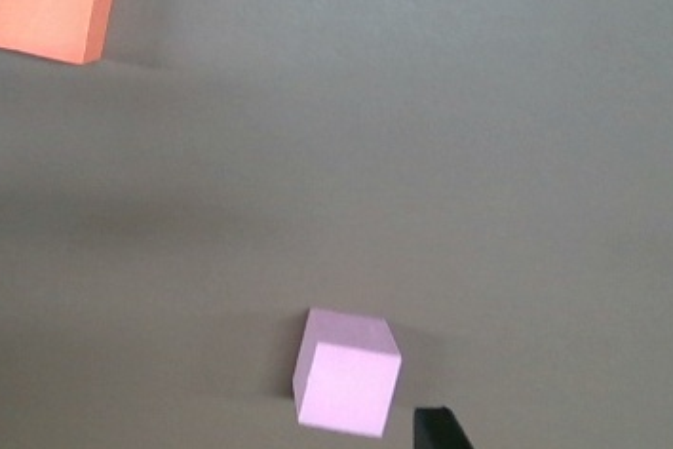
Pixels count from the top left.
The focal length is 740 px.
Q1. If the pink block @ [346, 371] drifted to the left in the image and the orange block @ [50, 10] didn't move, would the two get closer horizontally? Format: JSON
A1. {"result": "yes"}

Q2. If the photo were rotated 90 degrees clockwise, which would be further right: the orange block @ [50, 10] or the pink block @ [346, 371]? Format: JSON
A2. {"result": "the orange block"}

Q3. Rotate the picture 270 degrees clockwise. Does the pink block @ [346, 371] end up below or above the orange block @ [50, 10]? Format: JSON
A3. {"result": "above"}

